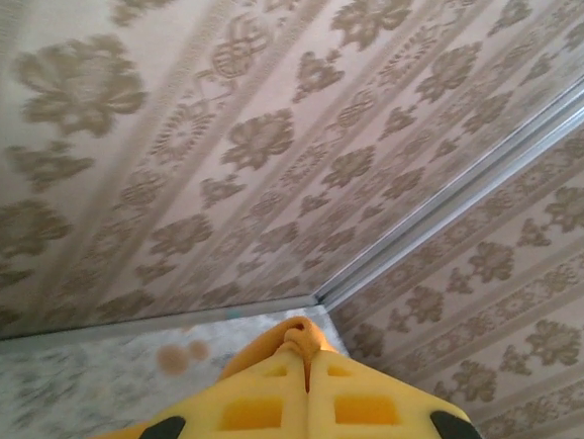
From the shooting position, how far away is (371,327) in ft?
2.448

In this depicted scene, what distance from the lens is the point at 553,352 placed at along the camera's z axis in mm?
551

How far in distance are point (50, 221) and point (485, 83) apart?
43.5 centimetres

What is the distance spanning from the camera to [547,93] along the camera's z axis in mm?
517

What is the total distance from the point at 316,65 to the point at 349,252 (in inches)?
17.06

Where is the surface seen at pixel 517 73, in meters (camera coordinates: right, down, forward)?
(0.253, -0.163, 0.434)

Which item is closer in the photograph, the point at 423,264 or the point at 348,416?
the point at 348,416

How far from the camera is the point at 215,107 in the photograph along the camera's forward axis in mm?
279

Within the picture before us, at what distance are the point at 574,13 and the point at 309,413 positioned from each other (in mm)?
486

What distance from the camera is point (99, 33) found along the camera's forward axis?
8.01 inches

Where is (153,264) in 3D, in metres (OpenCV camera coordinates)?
(-0.146, 0.047, 0.415)

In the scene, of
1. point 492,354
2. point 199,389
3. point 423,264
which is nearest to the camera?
point 199,389

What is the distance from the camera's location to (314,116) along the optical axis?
1.107 feet

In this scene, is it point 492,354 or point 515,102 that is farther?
point 492,354

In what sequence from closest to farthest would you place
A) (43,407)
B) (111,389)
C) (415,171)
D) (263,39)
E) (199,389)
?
1. (263,39)
2. (43,407)
3. (111,389)
4. (199,389)
5. (415,171)

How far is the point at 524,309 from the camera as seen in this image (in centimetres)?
57.9

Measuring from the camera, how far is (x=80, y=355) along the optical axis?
0.415 metres

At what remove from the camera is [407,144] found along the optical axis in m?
0.455

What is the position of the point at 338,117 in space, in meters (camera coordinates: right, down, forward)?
(0.042, -0.091, 0.353)

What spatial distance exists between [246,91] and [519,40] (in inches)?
11.42

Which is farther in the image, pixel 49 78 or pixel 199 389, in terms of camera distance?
pixel 199 389

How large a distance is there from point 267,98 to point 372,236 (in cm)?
42.3

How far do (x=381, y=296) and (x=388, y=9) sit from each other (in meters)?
0.555
